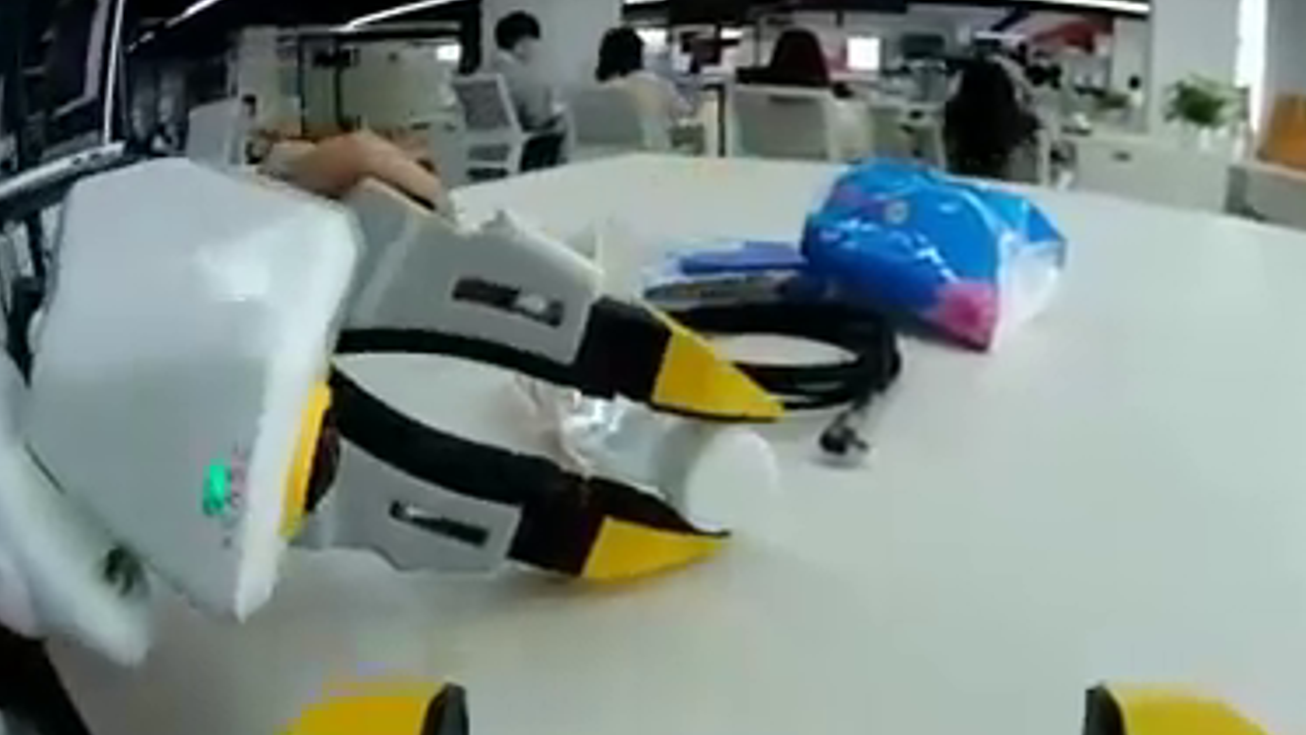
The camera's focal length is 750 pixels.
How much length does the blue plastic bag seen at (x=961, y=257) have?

Maybe 5.9 inches.

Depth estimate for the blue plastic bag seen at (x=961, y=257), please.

Around 15.9 inches.

